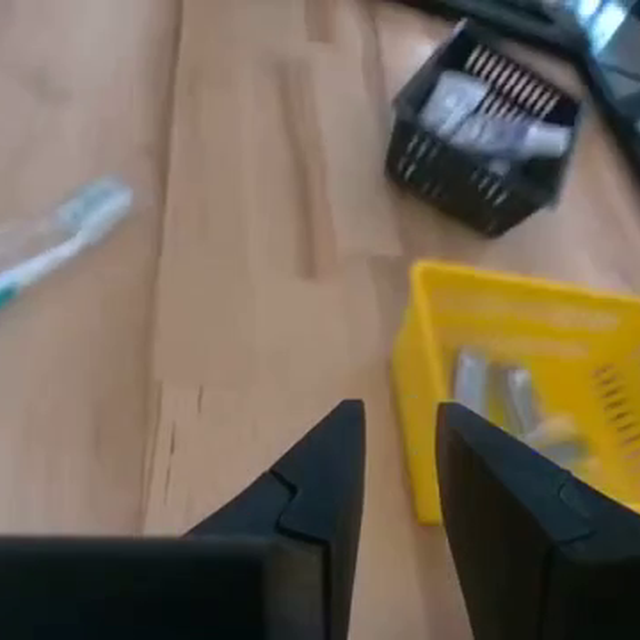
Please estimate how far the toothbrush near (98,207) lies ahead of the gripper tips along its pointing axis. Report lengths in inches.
The toothbrush near (98,207): 6.8 in.

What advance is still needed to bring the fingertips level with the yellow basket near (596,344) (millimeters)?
Approx. 203 mm.

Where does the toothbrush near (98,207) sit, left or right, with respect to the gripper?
The answer is left.

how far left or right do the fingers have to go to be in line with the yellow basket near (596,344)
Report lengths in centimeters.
About 12.4 cm to the right.

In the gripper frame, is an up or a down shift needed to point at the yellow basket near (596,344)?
Move down.

